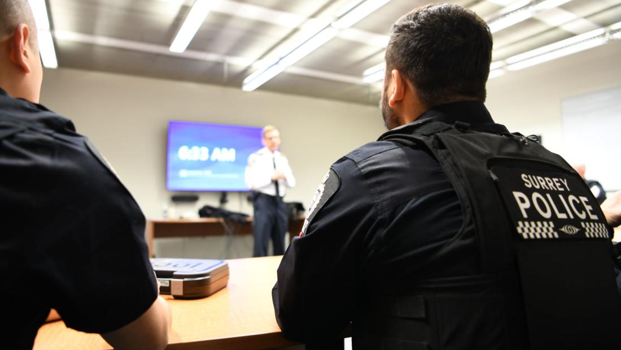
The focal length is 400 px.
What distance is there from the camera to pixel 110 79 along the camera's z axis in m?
5.69

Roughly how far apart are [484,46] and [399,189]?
0.45 meters

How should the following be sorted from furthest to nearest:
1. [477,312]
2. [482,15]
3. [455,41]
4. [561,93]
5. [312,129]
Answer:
[312,129], [561,93], [482,15], [455,41], [477,312]

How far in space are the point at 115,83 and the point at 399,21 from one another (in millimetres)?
5629

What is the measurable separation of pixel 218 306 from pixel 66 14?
13.6 ft

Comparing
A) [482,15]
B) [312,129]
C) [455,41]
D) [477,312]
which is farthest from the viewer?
[312,129]

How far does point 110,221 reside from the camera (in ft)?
1.92

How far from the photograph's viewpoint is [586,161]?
4.95 meters

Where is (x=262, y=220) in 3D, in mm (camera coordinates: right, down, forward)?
(-566, 537, 4723)

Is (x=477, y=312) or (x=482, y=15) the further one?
(x=482, y=15)

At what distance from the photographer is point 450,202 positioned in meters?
0.75

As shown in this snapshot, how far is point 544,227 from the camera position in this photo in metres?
0.74

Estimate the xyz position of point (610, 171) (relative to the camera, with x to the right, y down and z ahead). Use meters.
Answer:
(3.55, -0.05, 4.76)

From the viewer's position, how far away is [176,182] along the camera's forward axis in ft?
19.1

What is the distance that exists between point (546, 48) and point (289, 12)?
2.91 m

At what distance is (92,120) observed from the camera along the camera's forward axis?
5.57 meters

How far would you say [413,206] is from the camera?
2.49ft

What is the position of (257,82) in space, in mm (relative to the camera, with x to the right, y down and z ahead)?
(-740, -1299, 5645)

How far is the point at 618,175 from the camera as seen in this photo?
4.69m

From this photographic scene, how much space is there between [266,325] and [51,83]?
588cm

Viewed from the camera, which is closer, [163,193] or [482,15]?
[482,15]

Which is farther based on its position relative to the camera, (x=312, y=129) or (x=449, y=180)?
(x=312, y=129)

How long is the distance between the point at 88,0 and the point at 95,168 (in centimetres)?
389
